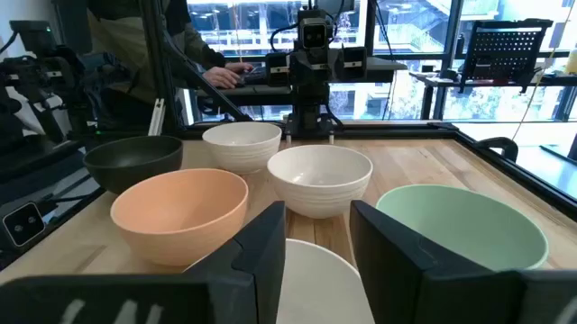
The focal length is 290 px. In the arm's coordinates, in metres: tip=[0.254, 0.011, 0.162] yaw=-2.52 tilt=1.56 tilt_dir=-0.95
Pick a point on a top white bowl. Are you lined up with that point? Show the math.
Top white bowl: pixel (255, 148)
Going straight down, the gripper lands: below the picture
Error right in the picture: about -0.077 m
Error up in the picture: about 0.392 m
Picture right, in the arm's axes = (cos(yaw), sin(yaw)) = (cos(-2.52), sin(-2.52)) = (-0.813, -0.582)
Picture up, in the arm's axes = (-sin(yaw), cos(yaw)) = (0.582, -0.813)
Move = error right * picture right + error up * picture up = -0.077 * (-0.813, -0.582) + 0.392 * (0.582, -0.813) = (0.291, -0.274) m
Goal = tip + move = (0.254, 0.011) + (0.291, -0.274) = (0.545, -0.263) m
Distance to move = sqrt(0.291^2 + (-0.274)^2) = 0.400 m
Lined up (within 0.02 m)? 0.400 >= 0.02, so no
